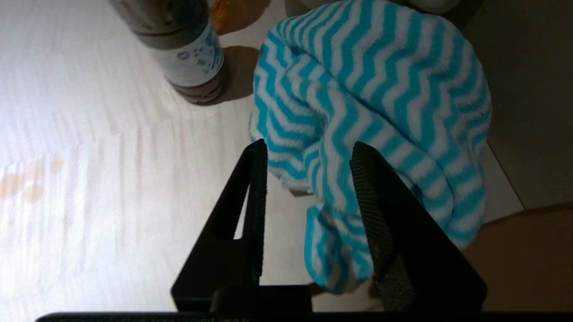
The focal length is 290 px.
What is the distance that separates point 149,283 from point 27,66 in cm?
30.7

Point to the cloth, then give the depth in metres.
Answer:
[367, 89], 0.198 metres

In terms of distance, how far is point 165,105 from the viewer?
32.4cm

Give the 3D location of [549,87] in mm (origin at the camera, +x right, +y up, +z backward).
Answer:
(200, 57, -216)

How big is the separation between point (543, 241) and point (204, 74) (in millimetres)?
367

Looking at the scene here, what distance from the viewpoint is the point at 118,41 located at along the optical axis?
0.35m

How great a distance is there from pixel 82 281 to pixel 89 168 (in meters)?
0.11

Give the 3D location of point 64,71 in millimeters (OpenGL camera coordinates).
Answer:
(-266, 109, -343)

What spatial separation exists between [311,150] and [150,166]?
0.17 meters

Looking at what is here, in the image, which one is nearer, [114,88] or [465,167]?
[465,167]

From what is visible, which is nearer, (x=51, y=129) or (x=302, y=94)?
(x=302, y=94)

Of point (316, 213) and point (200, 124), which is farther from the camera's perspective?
point (200, 124)

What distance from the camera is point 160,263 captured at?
0.27 m

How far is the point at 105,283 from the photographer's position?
0.871 ft

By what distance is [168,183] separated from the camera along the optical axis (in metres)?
0.29

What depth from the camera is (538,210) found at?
0.914 feet

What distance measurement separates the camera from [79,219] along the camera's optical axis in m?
0.29

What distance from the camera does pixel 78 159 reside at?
0.31 metres
